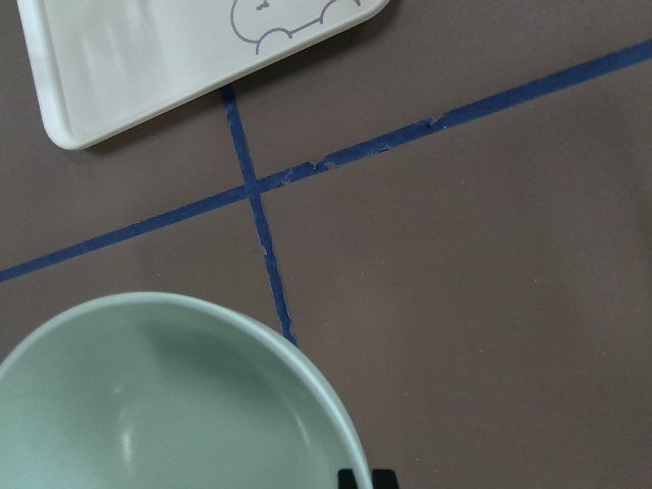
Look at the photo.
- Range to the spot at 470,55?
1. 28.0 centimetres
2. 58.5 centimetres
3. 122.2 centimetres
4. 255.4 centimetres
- 1
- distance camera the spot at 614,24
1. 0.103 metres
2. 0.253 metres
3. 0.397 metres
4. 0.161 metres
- 2
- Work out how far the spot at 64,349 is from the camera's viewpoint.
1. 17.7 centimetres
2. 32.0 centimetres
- 1
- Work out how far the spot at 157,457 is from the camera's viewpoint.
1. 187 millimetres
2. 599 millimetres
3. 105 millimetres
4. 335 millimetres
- 1
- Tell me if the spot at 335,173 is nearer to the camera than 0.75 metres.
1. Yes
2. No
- 1
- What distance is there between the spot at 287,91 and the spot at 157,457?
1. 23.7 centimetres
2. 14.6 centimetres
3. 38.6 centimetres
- 1
